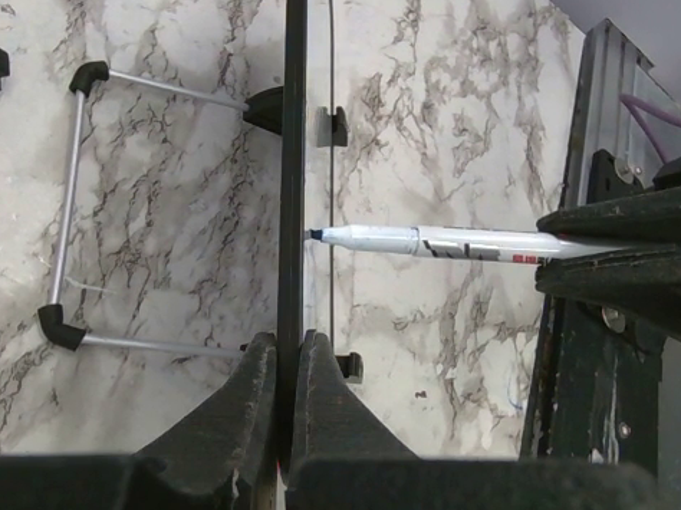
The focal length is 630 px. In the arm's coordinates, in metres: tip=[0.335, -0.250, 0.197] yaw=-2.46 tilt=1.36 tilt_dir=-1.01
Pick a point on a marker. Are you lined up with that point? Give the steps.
Marker: at (421, 240)
Where the gripper would land if lowered vertically: (111, 456)
Gap right in the picture: about 0.045 m
Gap up in the picture: about 0.042 m
Picture right, in the arm's axes = (cos(yaw), sin(yaw)) = (cos(-2.46), sin(-2.46)) = (-0.777, -0.630)
Picture up, in the arm's axes = (-sin(yaw), cos(yaw)) = (0.630, -0.777)
Move = gap right * picture right + gap up * picture up = 0.045 * (-0.777, -0.630) + 0.042 * (0.630, -0.777) = (-0.009, -0.061) m
Goal = tip + move = (0.335, -0.250) + (-0.009, -0.061) = (0.326, -0.311) m
Length of the move = sqrt((-0.009)^2 + (-0.061)^2) = 0.062 m
Lined up (within 0.02 m)? 0.062 >= 0.02, so no
